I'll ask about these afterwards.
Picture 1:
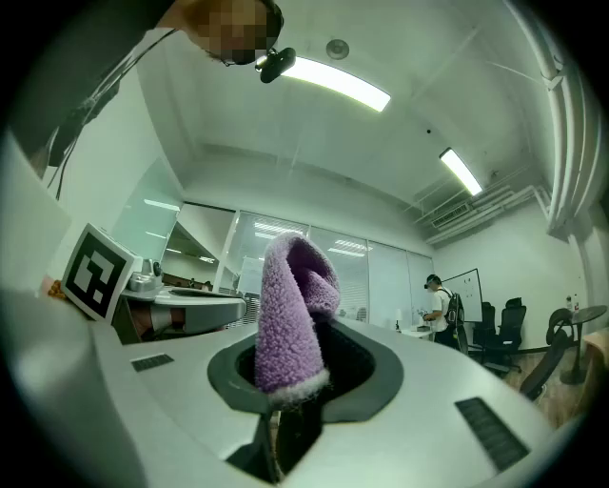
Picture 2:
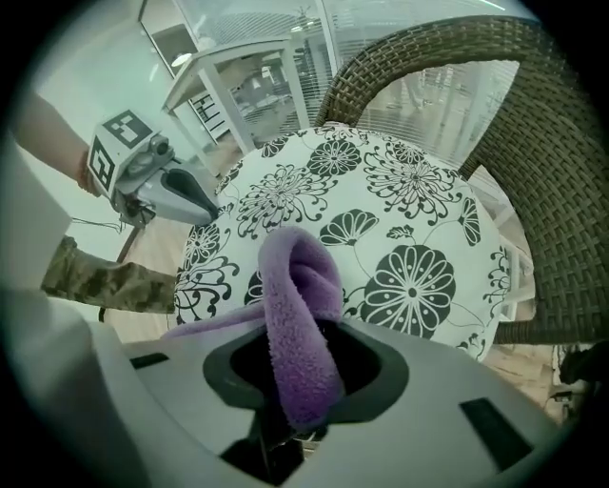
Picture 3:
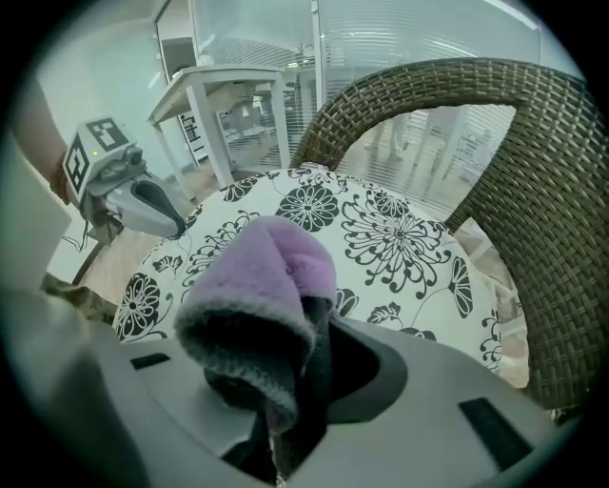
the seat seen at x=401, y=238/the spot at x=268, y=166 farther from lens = the spot at x=268, y=166
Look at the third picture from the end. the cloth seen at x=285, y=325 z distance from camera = 0.2 ft
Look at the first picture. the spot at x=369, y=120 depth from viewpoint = 4.9 ft
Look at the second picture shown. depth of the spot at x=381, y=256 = 0.4 ft
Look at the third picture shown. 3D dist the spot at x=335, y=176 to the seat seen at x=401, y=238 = 0.5 ft
